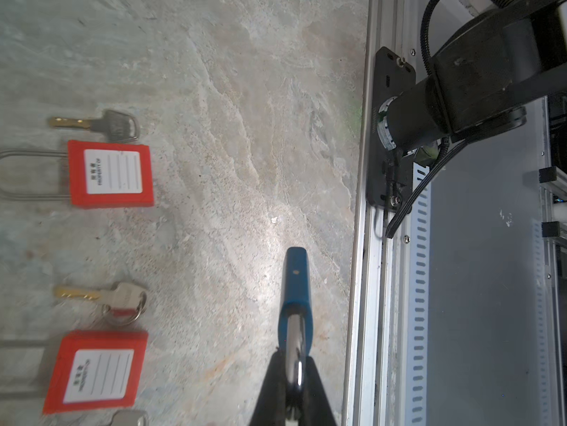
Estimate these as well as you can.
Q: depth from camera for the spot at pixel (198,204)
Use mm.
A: About 203 mm.
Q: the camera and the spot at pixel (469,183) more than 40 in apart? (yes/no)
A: No.
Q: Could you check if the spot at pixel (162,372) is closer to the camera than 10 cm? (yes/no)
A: No.
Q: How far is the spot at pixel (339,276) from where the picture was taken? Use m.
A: About 0.258 m.
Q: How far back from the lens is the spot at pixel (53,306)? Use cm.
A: About 15.4 cm.
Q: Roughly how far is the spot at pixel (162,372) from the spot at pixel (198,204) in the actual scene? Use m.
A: About 0.123 m.
